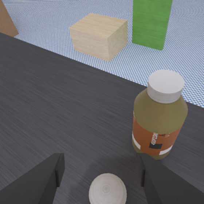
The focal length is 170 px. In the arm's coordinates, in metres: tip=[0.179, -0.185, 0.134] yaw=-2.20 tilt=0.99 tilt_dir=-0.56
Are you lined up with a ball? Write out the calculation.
Ball: at (107, 190)
Spot straight below the gripper: (110, 192)
Error right in the image ≈ -0.003 m
Error up in the image ≈ 0.002 m
Image right, in the arm's axes = (cos(yaw), sin(yaw)) = (cos(-2.20), sin(-2.20)) = (-0.589, -0.808)
Image up, in the arm's axes = (-sin(yaw), cos(yaw)) = (0.808, -0.589)
Move = error right * image right + error up * image up = -0.003 * (-0.589, -0.808) + 0.002 * (0.808, -0.589) = (0.003, 0.001) m
Target = tip + move = (0.179, -0.185) + (0.003, 0.001) = (0.182, -0.184) m
Length of the move = sqrt(0.003^2 + 0.001^2) = 0.003 m
Lined up (within 0.02 m)? 0.003 < 0.02, so yes
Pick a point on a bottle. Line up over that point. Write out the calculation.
Bottle: at (159, 114)
Spot straight below the gripper: (110, 192)
Error right in the image ≈ 0.050 m
Error up in the image ≈ 0.051 m
Image right, in the arm's axes = (cos(yaw), sin(yaw)) = (cos(-2.20), sin(-2.20)) = (-0.589, -0.808)
Image up, in the arm's axes = (-sin(yaw), cos(yaw)) = (0.808, -0.589)
Move = error right * image right + error up * image up = 0.050 * (-0.589, -0.808) + 0.051 * (0.808, -0.589) = (0.012, -0.070) m
Target = tip + move = (0.179, -0.185) + (0.012, -0.070) = (0.191, -0.255) m
Length of the move = sqrt(0.012^2 + (-0.070)^2) = 0.071 m
Lined up to begin with (within 0.02 m)? 0.071 >= 0.02, so no
